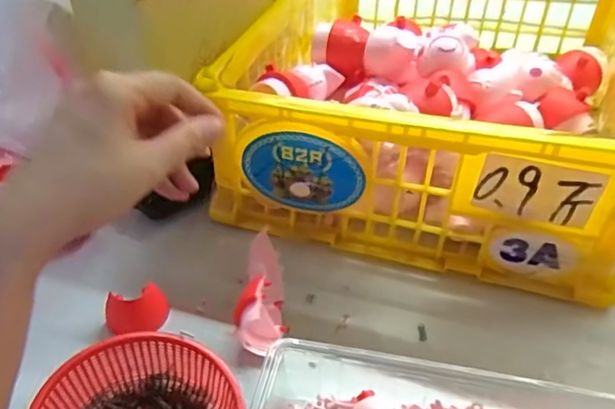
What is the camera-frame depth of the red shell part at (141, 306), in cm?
45.4
